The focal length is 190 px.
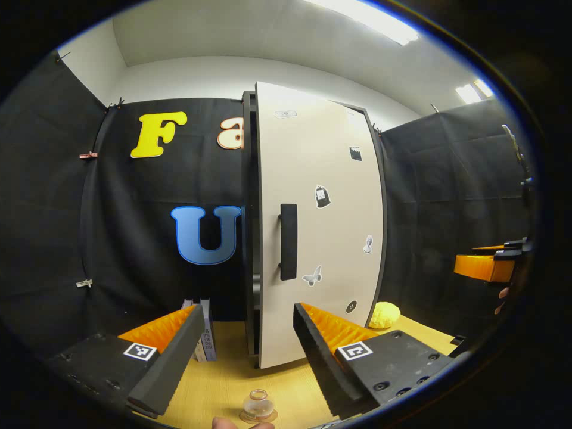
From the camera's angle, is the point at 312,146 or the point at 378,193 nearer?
the point at 312,146

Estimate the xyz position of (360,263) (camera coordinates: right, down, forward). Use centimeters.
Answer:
(20.3, 14.4, 46.6)

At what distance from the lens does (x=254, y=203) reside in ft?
1.34

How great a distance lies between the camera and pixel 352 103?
120.6cm

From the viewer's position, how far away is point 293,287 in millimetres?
397

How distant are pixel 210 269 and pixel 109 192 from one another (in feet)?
2.17

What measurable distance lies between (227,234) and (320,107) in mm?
675

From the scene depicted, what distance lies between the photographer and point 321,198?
1.390 feet

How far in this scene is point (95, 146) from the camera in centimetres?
55.6

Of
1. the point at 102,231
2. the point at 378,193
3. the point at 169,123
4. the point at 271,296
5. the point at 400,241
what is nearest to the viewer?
the point at 271,296

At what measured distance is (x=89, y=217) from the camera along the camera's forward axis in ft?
1.77

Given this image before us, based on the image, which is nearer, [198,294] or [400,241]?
[198,294]

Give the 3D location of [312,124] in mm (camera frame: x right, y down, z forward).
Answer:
(76, -253, 426)

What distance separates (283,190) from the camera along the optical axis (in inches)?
15.31

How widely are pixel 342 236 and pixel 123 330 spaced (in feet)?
3.89

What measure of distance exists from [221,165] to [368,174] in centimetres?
65.9

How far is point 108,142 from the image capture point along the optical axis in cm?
60.2

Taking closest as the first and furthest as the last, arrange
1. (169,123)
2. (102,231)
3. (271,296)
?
(271,296)
(102,231)
(169,123)

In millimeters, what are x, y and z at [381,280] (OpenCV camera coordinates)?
(294, 217, 489)

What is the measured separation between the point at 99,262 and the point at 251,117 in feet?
3.22

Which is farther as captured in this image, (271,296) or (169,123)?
(169,123)

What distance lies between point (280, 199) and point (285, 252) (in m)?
0.12

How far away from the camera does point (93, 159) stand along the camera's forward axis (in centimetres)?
55.4
